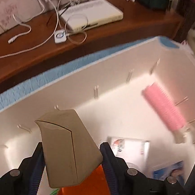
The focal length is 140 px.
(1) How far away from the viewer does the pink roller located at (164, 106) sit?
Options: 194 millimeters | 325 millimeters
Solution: 194 millimeters
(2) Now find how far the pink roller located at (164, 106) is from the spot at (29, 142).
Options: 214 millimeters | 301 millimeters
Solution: 214 millimeters
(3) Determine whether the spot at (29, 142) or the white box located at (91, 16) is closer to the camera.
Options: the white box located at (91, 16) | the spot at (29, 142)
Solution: the spot at (29, 142)
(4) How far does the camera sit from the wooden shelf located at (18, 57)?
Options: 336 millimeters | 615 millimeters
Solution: 615 millimeters
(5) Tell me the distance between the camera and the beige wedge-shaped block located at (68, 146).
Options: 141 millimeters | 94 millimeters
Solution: 94 millimeters
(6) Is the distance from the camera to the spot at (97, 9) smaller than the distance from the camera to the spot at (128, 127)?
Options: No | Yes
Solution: No
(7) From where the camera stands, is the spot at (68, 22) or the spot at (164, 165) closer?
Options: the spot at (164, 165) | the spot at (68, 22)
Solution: the spot at (164, 165)
